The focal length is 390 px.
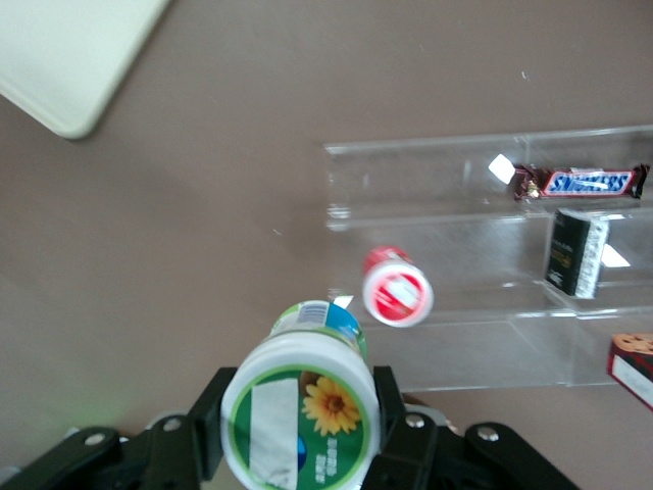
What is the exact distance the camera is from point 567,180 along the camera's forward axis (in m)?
0.43

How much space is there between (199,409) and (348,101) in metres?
0.42

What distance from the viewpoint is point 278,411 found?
12.4 centimetres

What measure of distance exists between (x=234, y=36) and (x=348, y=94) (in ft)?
0.48

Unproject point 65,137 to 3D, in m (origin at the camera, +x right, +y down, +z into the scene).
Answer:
(-0.327, -0.133, 0.479)

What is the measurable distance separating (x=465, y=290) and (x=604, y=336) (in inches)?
5.22

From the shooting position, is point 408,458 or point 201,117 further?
point 201,117

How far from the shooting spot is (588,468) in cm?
56.7

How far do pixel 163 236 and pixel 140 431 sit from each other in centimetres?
29.9

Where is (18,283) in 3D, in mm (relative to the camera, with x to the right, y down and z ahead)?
(-421, 51, 524)

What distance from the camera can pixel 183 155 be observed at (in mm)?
483

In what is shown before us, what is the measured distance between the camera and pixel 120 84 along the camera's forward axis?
465 mm

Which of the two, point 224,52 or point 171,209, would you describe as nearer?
point 224,52

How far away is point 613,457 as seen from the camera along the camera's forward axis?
56.2cm

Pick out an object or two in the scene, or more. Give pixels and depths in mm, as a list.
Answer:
- gum [302,409]: 124 mm

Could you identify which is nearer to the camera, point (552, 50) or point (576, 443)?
point (552, 50)

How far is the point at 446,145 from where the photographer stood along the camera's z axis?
18.58 inches

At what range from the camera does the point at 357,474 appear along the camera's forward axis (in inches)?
4.92
